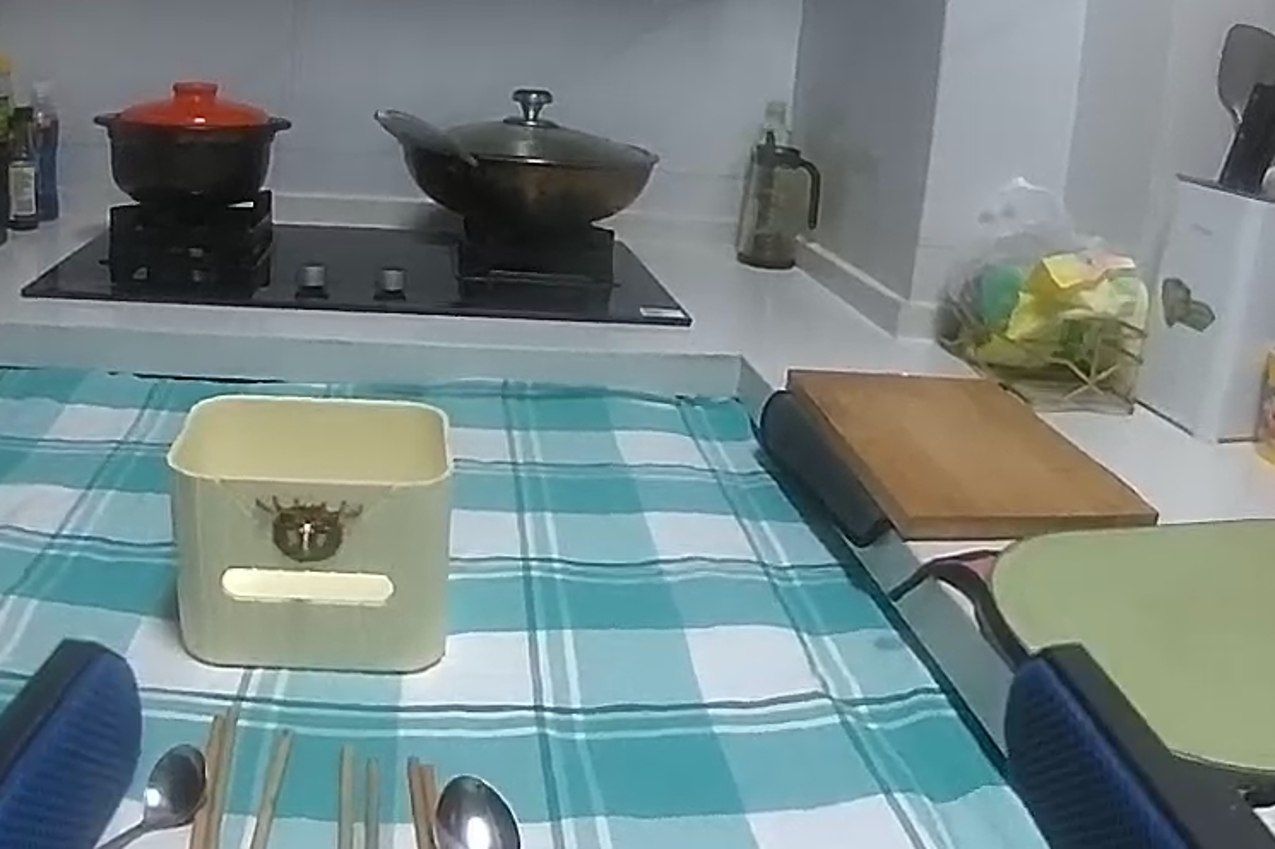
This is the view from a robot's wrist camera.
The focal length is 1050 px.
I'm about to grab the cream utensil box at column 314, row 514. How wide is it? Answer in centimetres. Roughly 15.4cm
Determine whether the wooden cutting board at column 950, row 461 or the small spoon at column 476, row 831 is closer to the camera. The small spoon
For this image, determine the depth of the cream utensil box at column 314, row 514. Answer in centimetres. Roughly 55.6cm
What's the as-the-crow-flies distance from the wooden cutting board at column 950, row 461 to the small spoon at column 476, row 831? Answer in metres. Roughly 0.488m
